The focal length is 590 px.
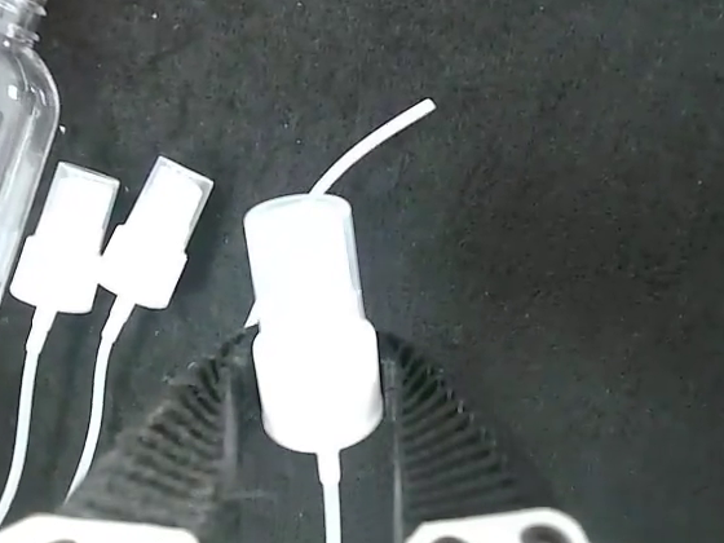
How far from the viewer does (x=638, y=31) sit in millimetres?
167

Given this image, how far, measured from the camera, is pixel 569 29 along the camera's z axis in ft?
0.548

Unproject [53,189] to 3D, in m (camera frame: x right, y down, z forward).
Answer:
(-0.085, -0.023, 0.161)

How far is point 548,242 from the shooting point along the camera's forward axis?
0.176 metres

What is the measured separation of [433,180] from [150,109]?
85mm

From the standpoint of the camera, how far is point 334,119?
0.558 ft

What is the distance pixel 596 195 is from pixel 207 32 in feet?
0.399

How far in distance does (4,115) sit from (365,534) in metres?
0.163

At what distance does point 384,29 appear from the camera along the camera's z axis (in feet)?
0.546

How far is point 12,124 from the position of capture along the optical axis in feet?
0.499

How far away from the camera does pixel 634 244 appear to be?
0.578 feet

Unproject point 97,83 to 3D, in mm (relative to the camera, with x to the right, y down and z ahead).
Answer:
(-76, -54, 168)

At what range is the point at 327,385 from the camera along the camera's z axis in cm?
11.9

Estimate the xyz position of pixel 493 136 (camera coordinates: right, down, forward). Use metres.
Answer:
(0.038, -0.039, 0.171)

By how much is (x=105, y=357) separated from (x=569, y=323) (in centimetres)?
14.3

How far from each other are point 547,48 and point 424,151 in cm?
4.4

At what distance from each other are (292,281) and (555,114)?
3.85 inches

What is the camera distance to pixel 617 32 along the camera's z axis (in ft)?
0.549
